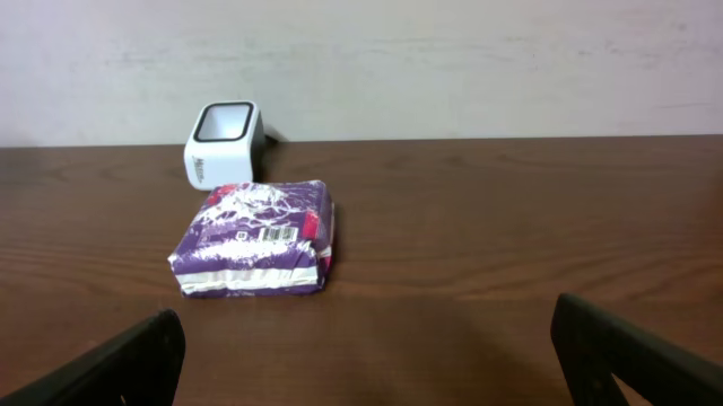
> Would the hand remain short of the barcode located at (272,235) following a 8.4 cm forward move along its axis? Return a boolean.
True
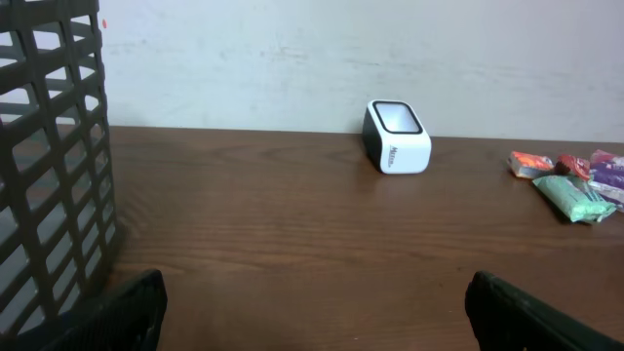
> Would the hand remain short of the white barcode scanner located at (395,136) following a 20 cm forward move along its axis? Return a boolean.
True
